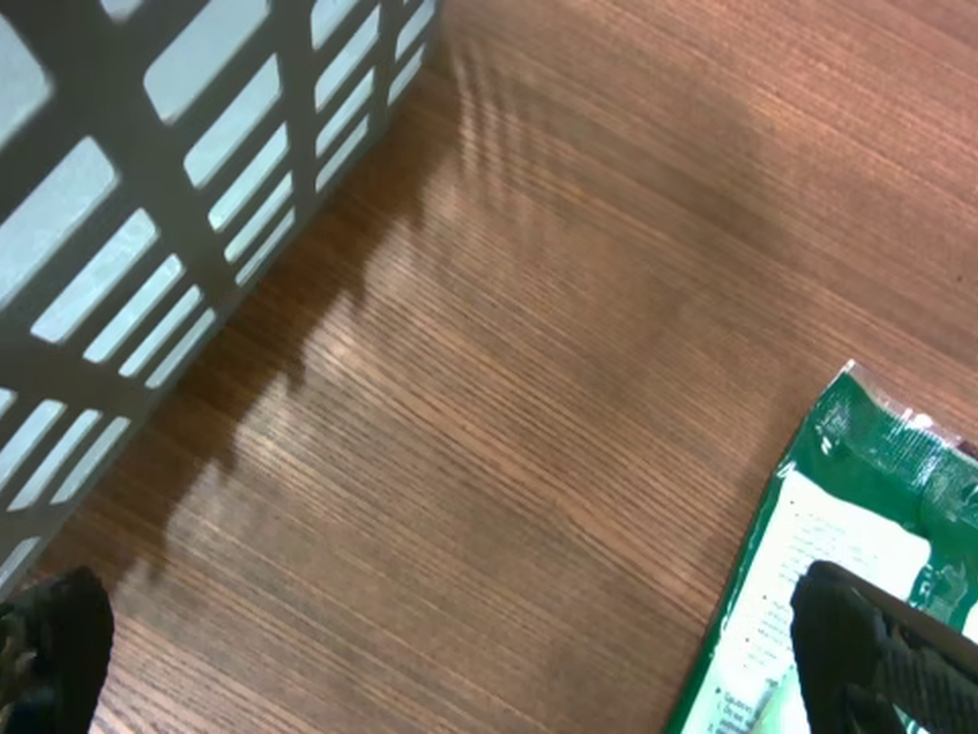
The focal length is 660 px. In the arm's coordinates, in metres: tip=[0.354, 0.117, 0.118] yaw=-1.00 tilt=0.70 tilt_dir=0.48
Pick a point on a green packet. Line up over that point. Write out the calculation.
Green packet: at (903, 533)
Where the gripper would land: (422, 563)
Offset right in the image: about 0.165 m
Offset up in the image: about 0.012 m
Image right, in the arm's axes = (cos(yaw), sin(yaw)) = (cos(-1.00), sin(-1.00)) = (0.540, -0.841)
Image up, in the arm's axes = (-sin(yaw), cos(yaw)) = (0.841, 0.540)
Move = offset right * image right + offset up * image up = 0.165 * (0.540, -0.841) + 0.012 * (0.841, 0.540) = (0.099, -0.132) m
New position = tip + move = (0.354, 0.117) + (0.099, -0.132) = (0.453, -0.015) m
Distance to move = sqrt(0.099^2 + (-0.132)^2) = 0.165 m
Lined up before moving (within 0.02 m)? 0.165 >= 0.02, so no
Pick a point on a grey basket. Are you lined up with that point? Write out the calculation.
Grey basket: at (111, 186)
Where the gripper would land: (422, 563)
Offset right in the image: about -0.054 m
Offset up in the image: about 0.061 m
Image right, in the arm's axes = (cos(yaw), sin(yaw)) = (cos(-1.00), sin(-1.00)) = (0.540, -0.841)
Image up, in the arm's axes = (-sin(yaw), cos(yaw)) = (0.841, 0.540)
Move = offset right * image right + offset up * image up = -0.054 * (0.540, -0.841) + 0.061 * (0.841, 0.540) = (0.022, 0.078) m
New position = tip + move = (0.354, 0.117) + (0.022, 0.078) = (0.376, 0.195) m
Distance to move = sqrt(0.022^2 + 0.078^2) = 0.081 m
Lined up (within 0.02 m)? 0.081 >= 0.02, so no
